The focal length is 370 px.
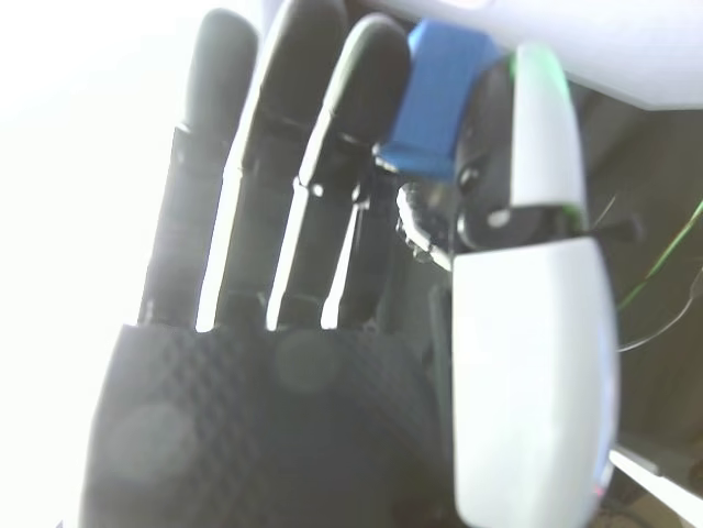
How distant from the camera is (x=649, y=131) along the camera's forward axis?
27.96 inches

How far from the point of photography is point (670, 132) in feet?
2.264

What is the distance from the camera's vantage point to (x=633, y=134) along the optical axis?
72.8cm

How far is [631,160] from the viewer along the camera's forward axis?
749 millimetres
